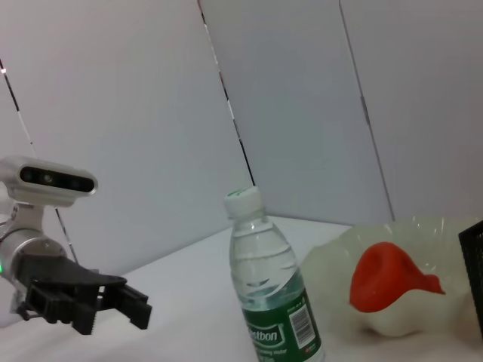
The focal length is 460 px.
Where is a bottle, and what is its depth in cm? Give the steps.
Position in the image: (272, 289)
Opposite edges: (234, 290), (299, 270)
Size in pixels = √((299 - 234)² + (290 - 270)²) = 68 px
Real size ≈ 5.9 cm
Depth = focal length × real size / size in pixels = 460 × 5.9 / 68 = 39.9 cm
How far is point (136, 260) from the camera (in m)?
0.93
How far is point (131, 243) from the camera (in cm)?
92.6
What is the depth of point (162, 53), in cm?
93.2
